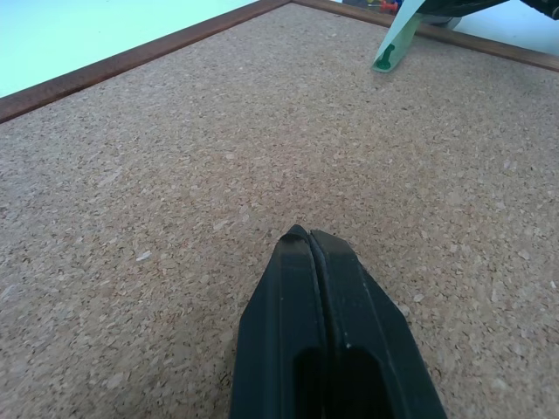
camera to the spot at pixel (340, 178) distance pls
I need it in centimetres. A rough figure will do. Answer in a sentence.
The z-distance from the camera to the spot at pixel (340, 178) is 14 centimeters.
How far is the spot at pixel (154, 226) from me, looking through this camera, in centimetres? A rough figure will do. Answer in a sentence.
The image puts the spot at pixel (154, 226) at a depth of 12 centimeters.
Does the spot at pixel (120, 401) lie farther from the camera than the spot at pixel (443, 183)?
No
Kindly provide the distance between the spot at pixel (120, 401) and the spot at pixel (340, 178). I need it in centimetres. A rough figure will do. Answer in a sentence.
The distance separating the spot at pixel (120, 401) and the spot at pixel (340, 178) is roughly 10 centimeters.
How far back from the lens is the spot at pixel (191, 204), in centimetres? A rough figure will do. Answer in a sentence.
By my estimate, the spot at pixel (191, 204) is 12 centimeters from the camera.
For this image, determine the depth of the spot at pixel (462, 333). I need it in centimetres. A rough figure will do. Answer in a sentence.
The spot at pixel (462, 333) has a depth from the camera of 9 centimeters.
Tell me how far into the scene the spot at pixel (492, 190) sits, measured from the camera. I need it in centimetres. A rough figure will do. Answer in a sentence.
The camera is separated from the spot at pixel (492, 190) by 13 centimeters.
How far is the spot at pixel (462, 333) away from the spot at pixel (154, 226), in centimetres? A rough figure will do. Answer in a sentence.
The estimated distance from the spot at pixel (154, 226) to the spot at pixel (462, 333) is 10 centimeters.
